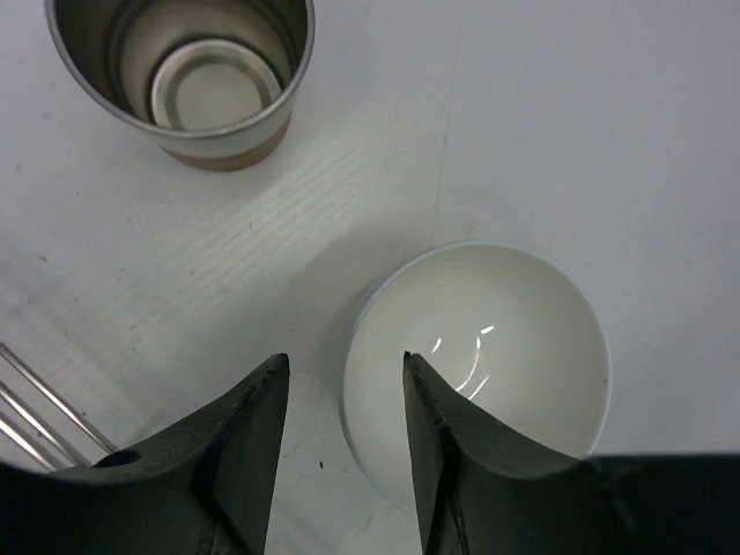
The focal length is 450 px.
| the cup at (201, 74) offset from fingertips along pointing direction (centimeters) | 13.6 |
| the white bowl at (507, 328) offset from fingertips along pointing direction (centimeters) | 6.5 |
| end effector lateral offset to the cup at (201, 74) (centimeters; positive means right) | -7.5 |
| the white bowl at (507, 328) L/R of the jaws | right |
